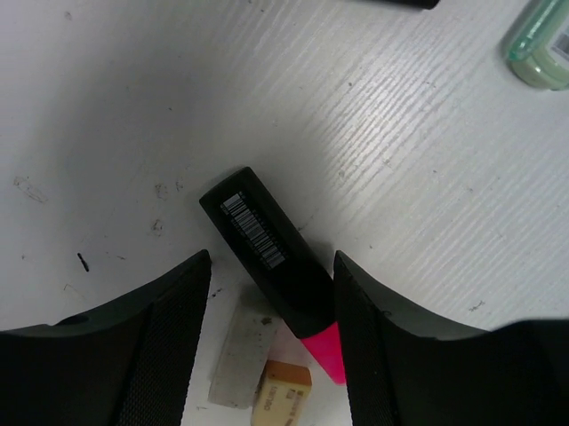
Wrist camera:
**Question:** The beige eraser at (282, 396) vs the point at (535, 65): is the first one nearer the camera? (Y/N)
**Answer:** N.

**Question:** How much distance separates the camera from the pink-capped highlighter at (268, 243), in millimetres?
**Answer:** About 137 millimetres.

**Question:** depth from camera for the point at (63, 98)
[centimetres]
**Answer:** About 12.8 centimetres.

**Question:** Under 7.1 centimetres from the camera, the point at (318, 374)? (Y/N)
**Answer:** N.

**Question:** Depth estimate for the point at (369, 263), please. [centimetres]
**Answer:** About 15.4 centimetres.

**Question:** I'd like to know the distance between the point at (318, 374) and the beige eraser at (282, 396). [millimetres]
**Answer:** About 22 millimetres.

